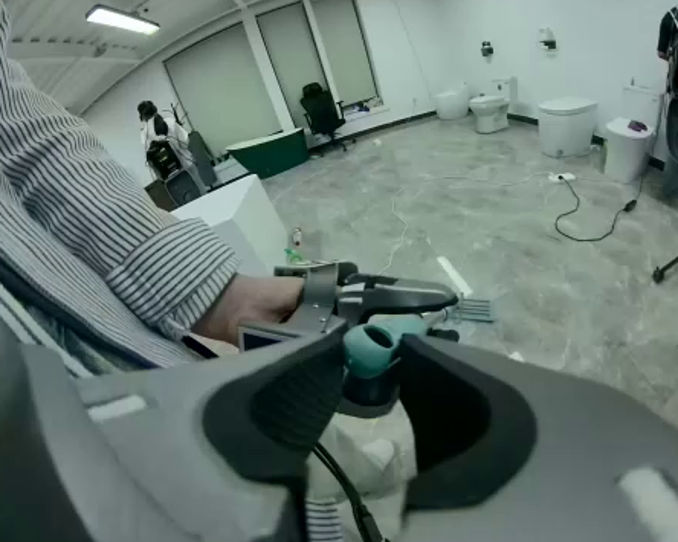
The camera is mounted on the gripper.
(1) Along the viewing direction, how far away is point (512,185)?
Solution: 1396 mm
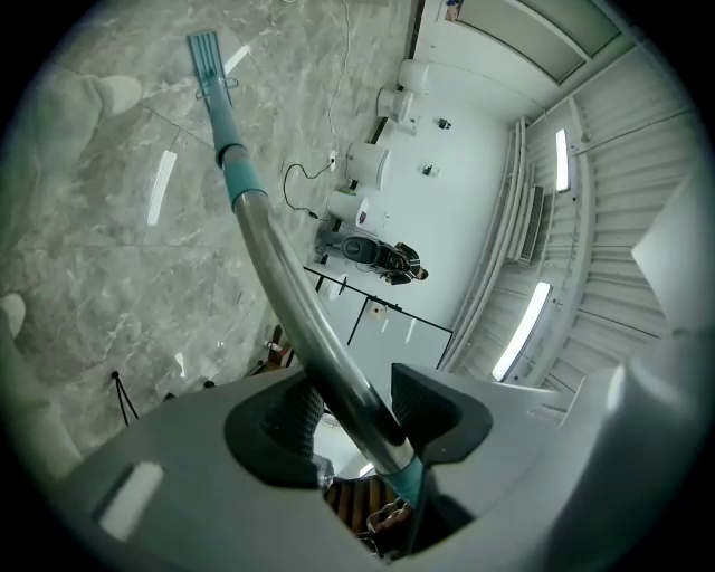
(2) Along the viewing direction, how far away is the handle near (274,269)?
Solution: 92 mm
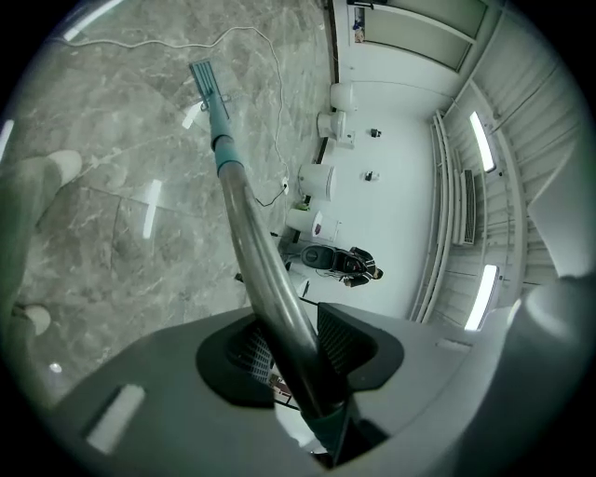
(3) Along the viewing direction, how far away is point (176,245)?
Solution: 560 mm
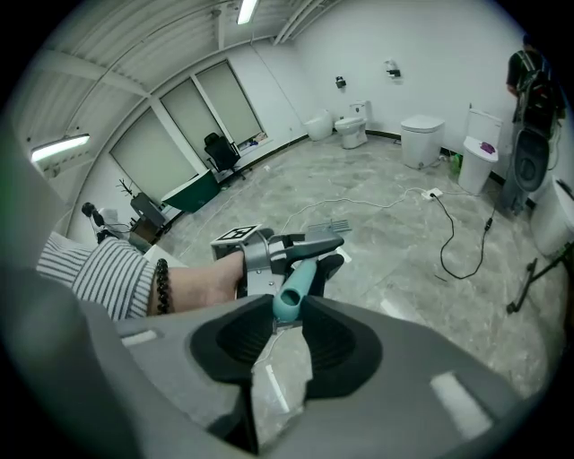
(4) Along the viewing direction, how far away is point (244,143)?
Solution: 2897 mm
